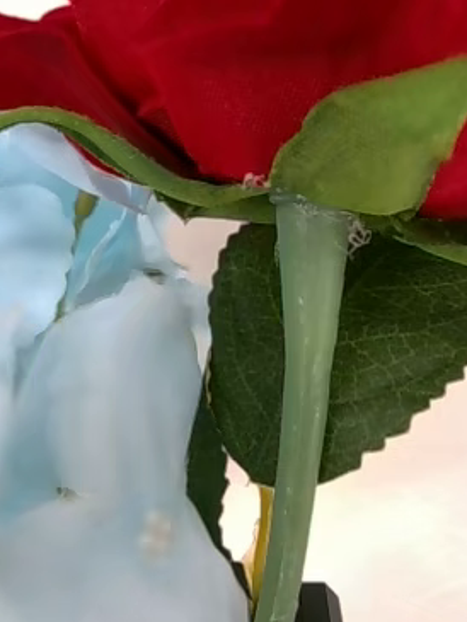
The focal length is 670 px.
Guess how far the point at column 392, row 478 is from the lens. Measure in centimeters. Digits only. 18.4
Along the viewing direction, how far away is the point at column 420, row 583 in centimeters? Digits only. 19.0
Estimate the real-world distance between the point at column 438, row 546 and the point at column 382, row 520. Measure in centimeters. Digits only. 1.7
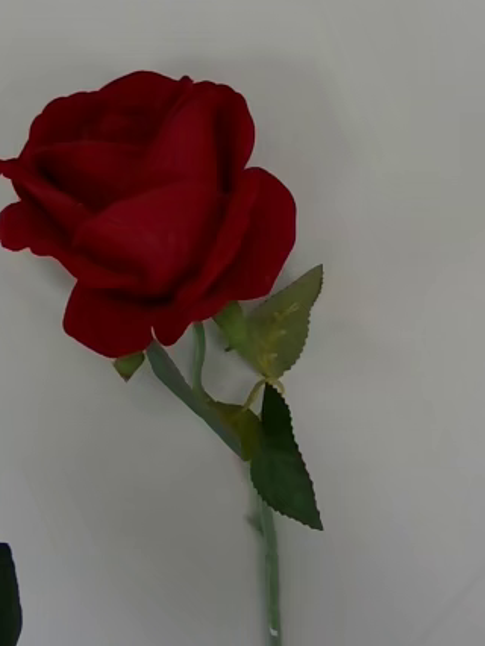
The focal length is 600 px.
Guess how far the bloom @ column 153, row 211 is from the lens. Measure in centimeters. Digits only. 16.0
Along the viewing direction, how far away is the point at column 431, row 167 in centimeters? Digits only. 22.8
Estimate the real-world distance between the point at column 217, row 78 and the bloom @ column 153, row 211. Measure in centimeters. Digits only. 8.0
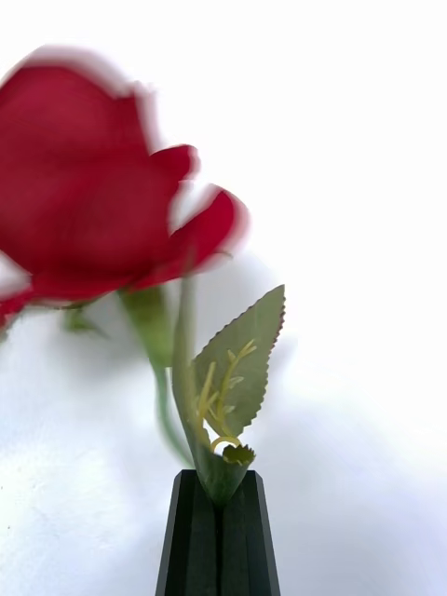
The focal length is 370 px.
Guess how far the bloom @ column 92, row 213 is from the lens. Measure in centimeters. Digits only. 16.3
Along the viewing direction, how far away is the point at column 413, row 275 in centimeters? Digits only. 21.2
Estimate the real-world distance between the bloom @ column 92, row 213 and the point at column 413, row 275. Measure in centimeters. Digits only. 17.8
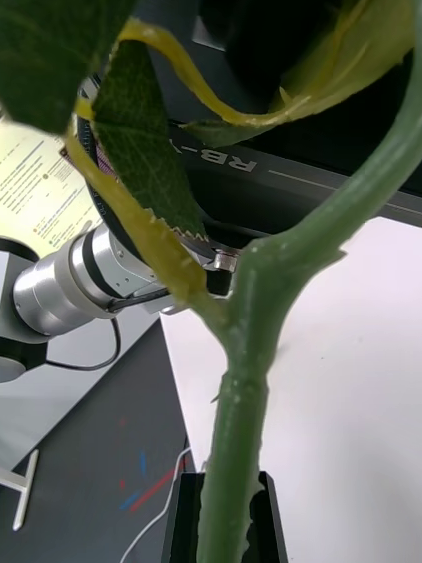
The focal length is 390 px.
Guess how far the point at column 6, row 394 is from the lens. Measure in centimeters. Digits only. 265.5
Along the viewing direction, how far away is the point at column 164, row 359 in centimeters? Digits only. 239.2
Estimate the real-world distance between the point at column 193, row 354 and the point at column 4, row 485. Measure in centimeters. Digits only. 297.5
